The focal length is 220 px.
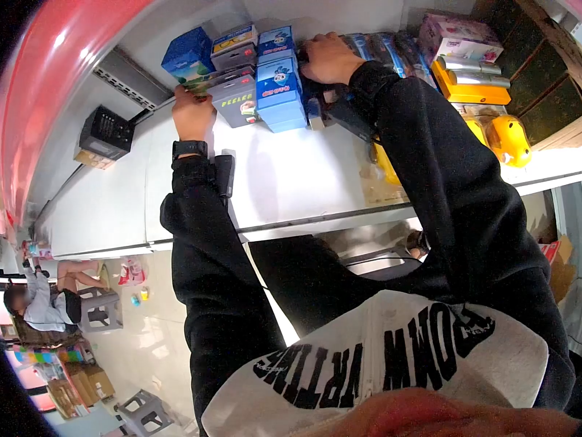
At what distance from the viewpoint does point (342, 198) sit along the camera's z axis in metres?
0.33

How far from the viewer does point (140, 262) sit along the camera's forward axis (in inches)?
50.51

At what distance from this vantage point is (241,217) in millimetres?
365

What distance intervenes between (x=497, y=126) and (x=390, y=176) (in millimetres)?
238

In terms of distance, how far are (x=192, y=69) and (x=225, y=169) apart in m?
0.19

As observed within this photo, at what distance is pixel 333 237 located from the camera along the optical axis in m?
1.07

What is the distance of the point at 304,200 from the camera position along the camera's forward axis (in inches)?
13.56

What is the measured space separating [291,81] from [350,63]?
3.34 inches

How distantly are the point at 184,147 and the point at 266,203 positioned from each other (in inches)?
6.76

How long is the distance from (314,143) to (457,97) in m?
0.27

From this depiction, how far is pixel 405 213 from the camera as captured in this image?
12.92 inches

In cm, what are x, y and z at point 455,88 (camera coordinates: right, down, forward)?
(27.1, -22.0, 25.2)

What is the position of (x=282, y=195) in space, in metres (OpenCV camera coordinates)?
(-0.013, -0.036, 0.353)

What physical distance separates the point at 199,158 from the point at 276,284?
33.2 centimetres

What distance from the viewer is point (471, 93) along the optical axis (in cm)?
24.8

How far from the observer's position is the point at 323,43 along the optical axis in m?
0.26

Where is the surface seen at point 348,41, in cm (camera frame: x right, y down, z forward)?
(10.7, -36.2, 34.0)

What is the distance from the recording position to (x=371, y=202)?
31.8 centimetres
